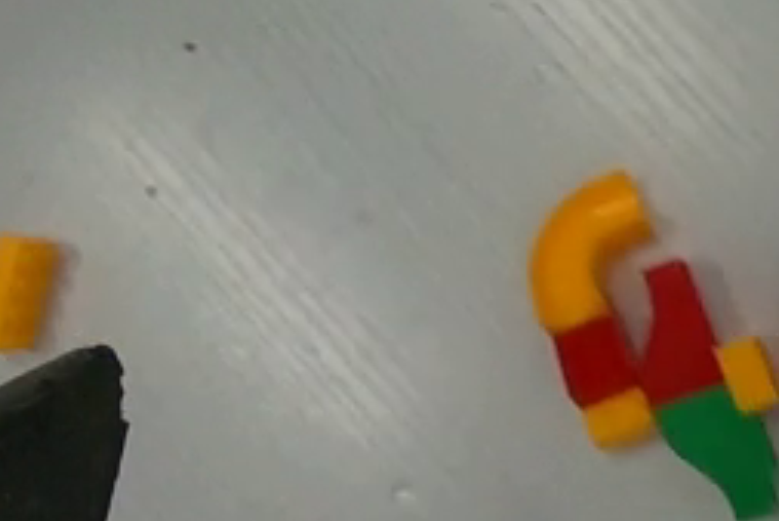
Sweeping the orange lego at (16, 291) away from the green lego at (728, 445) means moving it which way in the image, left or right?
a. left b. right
a.
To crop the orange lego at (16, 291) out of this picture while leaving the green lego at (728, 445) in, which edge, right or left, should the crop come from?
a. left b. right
a.
